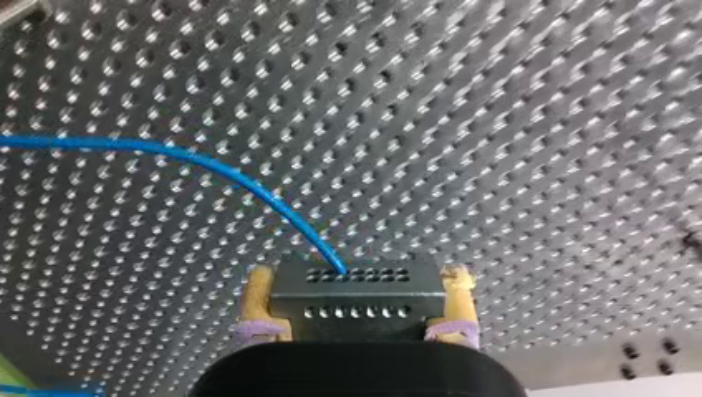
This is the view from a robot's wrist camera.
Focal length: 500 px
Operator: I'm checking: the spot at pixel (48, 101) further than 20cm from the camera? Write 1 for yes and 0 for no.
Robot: 1
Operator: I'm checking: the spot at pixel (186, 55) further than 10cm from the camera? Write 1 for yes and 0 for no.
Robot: 1
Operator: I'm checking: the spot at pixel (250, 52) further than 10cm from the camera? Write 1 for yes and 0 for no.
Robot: 1
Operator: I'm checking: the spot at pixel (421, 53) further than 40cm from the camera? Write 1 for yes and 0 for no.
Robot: 0
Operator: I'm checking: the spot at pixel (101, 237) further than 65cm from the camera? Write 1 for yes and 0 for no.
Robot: 0
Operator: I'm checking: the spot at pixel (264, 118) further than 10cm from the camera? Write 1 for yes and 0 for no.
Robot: 1
